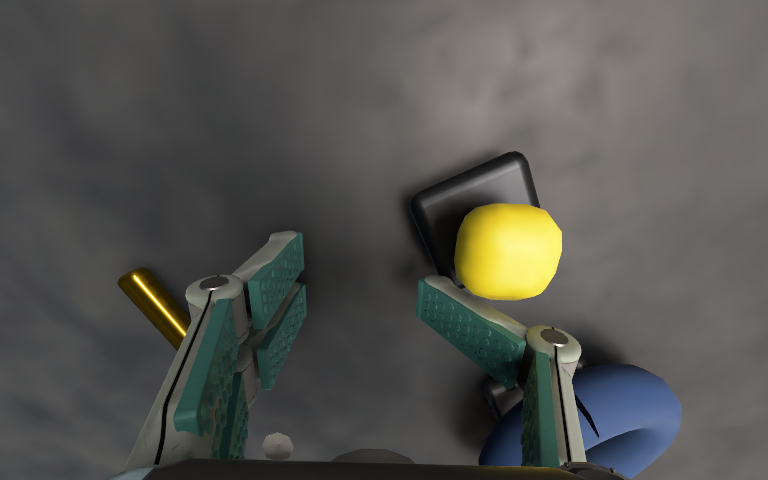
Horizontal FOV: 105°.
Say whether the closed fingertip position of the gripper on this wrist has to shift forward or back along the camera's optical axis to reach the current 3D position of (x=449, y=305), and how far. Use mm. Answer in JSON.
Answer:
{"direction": "back", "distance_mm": 19}

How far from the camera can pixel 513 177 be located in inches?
4.53

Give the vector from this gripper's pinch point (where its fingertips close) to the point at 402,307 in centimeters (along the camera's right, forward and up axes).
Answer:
(1.3, 2.8, -1.2)

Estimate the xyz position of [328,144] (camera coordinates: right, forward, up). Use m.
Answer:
(-0.024, 0.127, 0.041)

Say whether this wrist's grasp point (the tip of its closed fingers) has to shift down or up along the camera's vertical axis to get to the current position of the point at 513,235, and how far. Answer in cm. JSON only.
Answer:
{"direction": "up", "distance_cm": 2.5}

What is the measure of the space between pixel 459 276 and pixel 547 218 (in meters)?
0.03

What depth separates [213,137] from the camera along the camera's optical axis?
126 millimetres

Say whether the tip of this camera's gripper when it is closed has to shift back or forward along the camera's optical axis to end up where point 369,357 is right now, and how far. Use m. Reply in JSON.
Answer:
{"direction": "forward", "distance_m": 0.040}

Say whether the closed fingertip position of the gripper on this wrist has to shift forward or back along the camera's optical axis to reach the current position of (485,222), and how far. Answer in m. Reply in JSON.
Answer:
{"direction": "back", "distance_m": 0.038}

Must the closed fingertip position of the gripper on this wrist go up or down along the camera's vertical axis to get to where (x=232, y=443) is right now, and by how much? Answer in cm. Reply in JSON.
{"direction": "down", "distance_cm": 2.6}

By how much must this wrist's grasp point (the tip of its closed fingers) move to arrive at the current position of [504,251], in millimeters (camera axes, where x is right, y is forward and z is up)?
(39, -40, 20)

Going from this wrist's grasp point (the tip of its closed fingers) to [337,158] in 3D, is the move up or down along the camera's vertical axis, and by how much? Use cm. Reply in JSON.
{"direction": "up", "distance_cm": 5.9}

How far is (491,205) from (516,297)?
0.03 metres

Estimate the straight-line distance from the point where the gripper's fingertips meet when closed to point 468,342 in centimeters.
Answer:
4.3

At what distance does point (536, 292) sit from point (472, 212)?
0.03 m

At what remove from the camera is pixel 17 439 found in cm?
19.4

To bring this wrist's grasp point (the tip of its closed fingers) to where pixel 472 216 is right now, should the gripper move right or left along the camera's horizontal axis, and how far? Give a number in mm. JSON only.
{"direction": "right", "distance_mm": 32}

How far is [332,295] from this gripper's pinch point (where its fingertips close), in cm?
3.5

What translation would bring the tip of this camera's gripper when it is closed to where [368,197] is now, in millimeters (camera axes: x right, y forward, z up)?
(-4, 5, 43)

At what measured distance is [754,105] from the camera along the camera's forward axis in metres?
0.12
